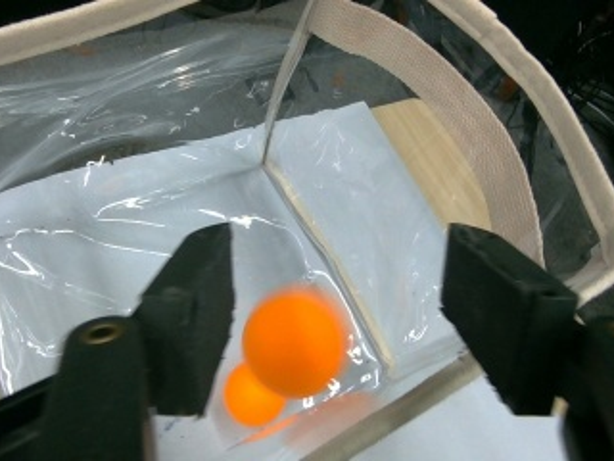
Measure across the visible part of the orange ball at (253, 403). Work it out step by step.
True span ≈ 3.7 cm
Edges: (227, 380), (271, 420)
Apparent span = √((271 - 227)² + (420 - 380)²) = 59 px
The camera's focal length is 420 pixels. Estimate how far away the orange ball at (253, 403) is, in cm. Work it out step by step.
Distance from the camera = focal length × true span / apparent span = 420 × 3.7 / 59 = 26.3 cm
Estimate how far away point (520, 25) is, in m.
1.271
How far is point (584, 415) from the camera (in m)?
0.061
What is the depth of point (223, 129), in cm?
34.8
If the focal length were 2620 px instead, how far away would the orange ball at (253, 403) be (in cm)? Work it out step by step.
Distance from the camera = focal length × true span / apparent span = 2620 × 3.7 / 59 = 164.3 cm
